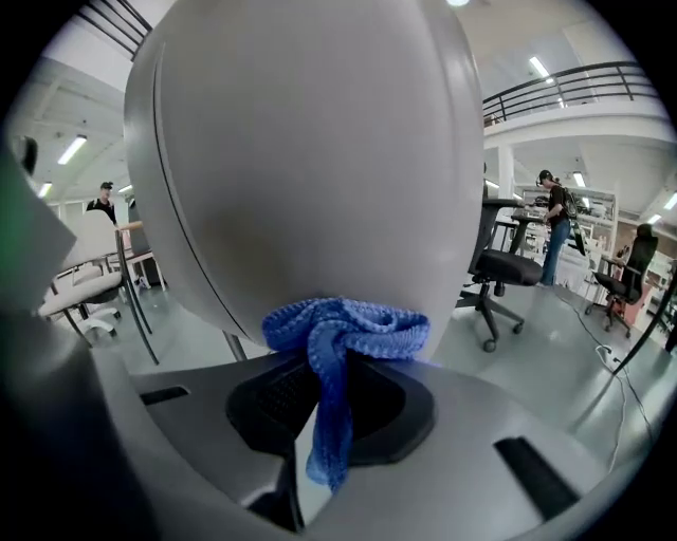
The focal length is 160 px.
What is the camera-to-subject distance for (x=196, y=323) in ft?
2.82

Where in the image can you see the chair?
[308, 159]

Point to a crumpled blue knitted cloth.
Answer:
(344,330)

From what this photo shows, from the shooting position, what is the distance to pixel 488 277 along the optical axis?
0.68 metres

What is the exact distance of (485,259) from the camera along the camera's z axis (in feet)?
2.06
